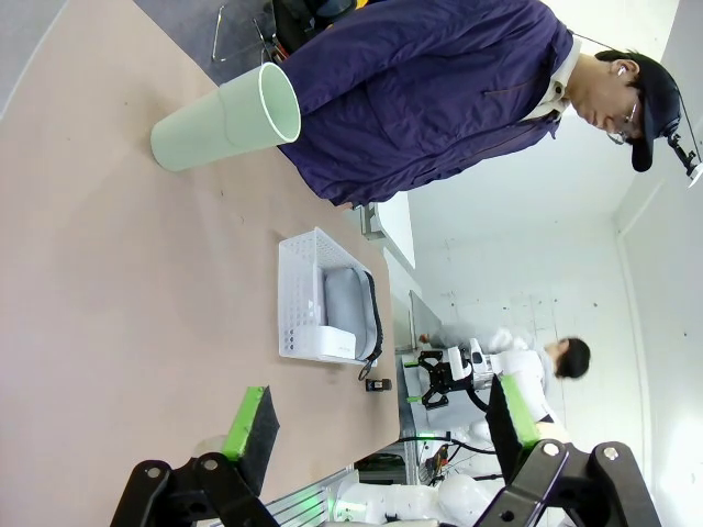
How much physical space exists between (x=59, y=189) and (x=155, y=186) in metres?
0.131

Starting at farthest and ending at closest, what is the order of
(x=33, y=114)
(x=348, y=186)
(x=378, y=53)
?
(x=348, y=186) → (x=378, y=53) → (x=33, y=114)

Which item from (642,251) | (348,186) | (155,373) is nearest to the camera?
(155,373)

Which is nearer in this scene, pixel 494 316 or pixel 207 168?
pixel 207 168

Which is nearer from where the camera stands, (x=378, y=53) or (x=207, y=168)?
(x=207, y=168)

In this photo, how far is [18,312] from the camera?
22.8 centimetres

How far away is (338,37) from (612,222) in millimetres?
3694

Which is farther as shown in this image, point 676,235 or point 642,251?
point 642,251

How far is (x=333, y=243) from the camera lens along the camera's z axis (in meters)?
0.706

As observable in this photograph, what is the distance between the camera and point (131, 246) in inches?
14.15

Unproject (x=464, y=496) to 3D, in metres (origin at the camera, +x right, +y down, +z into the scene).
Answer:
(0.260, 0.531, 0.867)

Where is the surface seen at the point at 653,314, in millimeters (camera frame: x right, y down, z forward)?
(2402, 256, 2629)

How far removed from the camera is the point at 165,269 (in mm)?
403

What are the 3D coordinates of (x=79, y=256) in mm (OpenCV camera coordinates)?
(-252, -24, 296)

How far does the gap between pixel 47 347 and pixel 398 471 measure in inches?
89.00

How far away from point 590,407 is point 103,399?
3.569 metres

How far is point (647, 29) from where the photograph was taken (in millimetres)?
1685

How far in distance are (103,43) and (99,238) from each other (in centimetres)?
22.6

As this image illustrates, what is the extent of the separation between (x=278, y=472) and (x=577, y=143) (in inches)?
114.49

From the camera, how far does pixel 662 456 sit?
7.261ft

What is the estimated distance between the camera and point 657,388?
2.470 meters

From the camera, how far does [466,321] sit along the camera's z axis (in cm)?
357.4

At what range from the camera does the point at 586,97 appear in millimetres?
599
